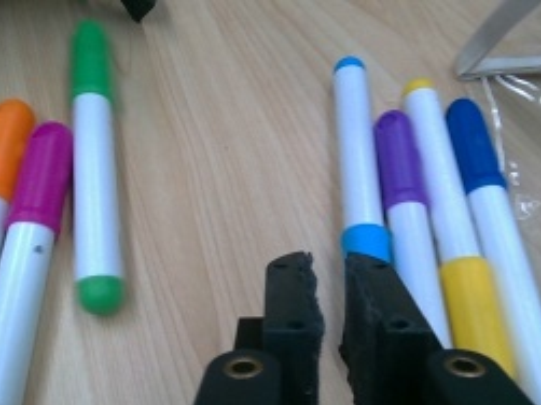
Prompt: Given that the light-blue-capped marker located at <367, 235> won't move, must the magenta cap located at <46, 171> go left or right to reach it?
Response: right

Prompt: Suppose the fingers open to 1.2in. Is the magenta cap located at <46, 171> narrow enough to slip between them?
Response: Yep

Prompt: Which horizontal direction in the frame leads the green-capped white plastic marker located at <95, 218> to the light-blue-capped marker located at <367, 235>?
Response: right

